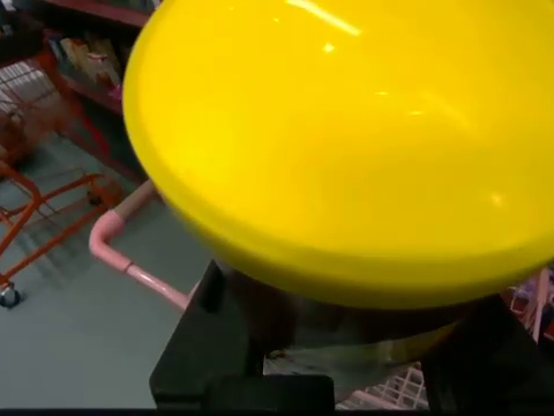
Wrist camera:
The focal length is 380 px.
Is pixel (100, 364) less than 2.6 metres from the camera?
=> Yes.
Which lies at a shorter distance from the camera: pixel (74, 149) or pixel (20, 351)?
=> That would be pixel (20, 351).
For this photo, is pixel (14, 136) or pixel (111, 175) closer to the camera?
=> Pixel (14, 136) is closer to the camera.
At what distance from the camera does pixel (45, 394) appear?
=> The camera is 1.25 metres from pixel (45, 394).
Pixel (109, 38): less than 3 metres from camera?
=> Yes.
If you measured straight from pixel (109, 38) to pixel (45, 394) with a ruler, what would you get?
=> Straight line: 1.36 metres.
